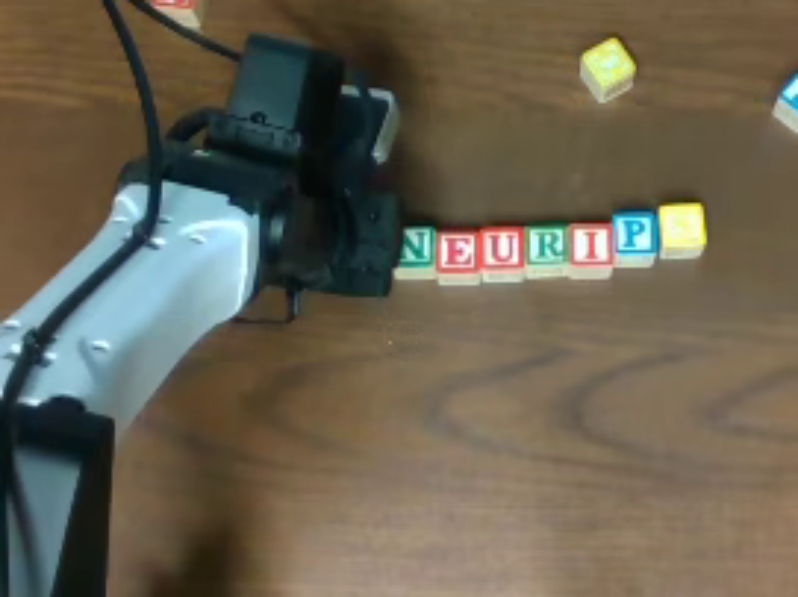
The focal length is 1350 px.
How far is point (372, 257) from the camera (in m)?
0.803
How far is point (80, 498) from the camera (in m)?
0.438
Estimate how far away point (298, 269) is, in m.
0.757
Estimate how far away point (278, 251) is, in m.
0.648
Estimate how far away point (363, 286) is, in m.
0.802
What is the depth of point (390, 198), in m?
0.806
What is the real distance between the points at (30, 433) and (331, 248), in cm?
33.9
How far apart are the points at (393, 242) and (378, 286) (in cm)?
2.8
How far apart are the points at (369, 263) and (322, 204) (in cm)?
5.9
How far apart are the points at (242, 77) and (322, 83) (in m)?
0.044
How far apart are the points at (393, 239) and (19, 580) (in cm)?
39.0
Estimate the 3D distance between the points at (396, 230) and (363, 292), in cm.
4.2
